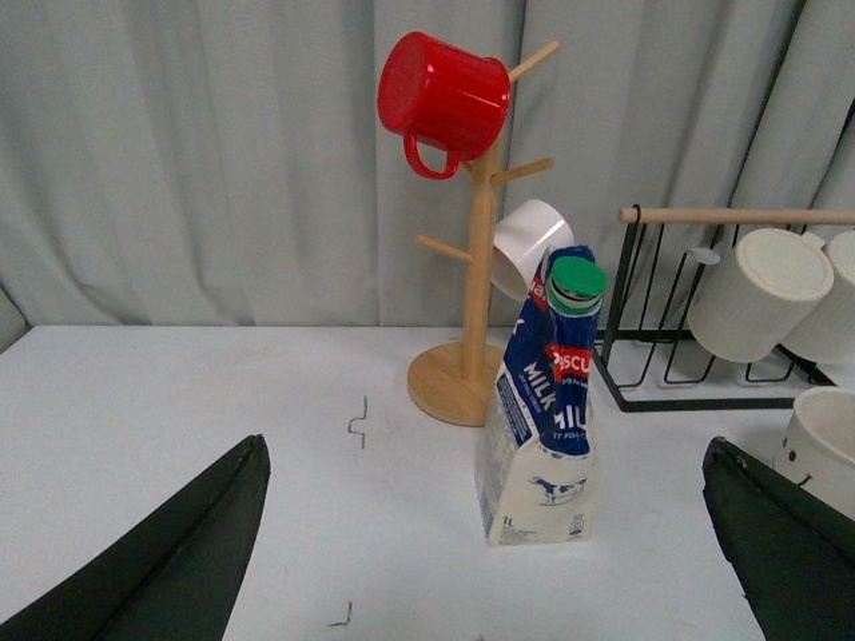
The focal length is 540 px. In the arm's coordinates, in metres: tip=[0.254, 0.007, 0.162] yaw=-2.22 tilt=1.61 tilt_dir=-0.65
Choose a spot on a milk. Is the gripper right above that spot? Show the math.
Milk: at (541, 415)
Spot straight below the gripper: below the image
Gap right in the image: about 0.064 m
Gap up in the image: about 0.173 m
Image right, in the arm's axes = (cos(yaw), sin(yaw)) = (cos(-2.22), sin(-2.22)) = (-0.605, -0.797)
Image up, in the arm's axes = (-sin(yaw), cos(yaw)) = (0.797, -0.605)
Move = gap right * image right + gap up * image up = 0.064 * (-0.605, -0.797) + 0.173 * (0.797, -0.605) = (0.099, -0.156) m
Goal = tip + move = (0.254, 0.007) + (0.099, -0.156) = (0.353, -0.149) m
Distance to move = sqrt(0.099^2 + (-0.156)^2) = 0.185 m
Lined up (within 0.02 m)? 0.185 >= 0.02, so no
